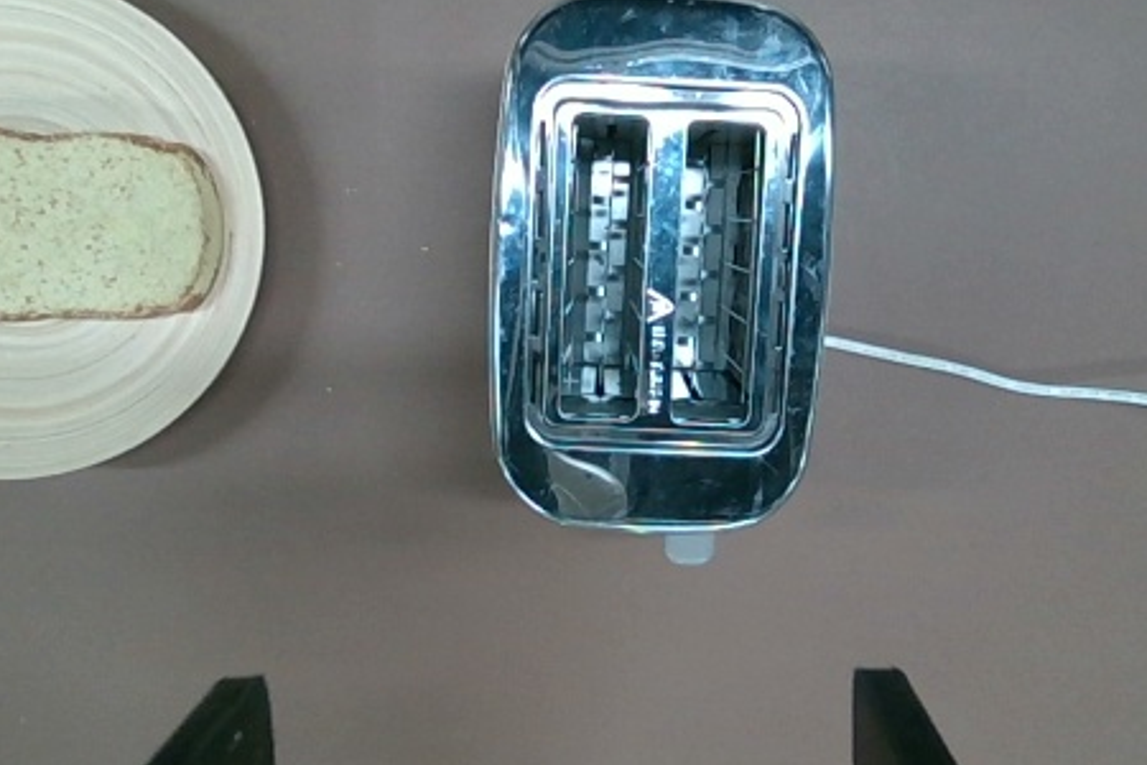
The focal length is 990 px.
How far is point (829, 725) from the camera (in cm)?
67.1
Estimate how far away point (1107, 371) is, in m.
0.645
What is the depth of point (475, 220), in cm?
62.6
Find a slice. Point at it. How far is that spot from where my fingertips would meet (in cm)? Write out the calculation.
Where the fingertips would meet: pixel (562, 689), depth: about 16.4 cm
Slice: pixel (93, 225), depth: about 59.4 cm
Ahead = object depth - fingertip depth = 59.4 - 16.4 = 43.0 cm
Right of the fingertips: about -31.3 cm
Down from the fingertips: about -12.3 cm
Total distance = sqrt(ahead^2 + right^2 + down^2) = sqrt(43.0^2 + (-31.3)^2 + (-12.3)^2) = 54.6 cm
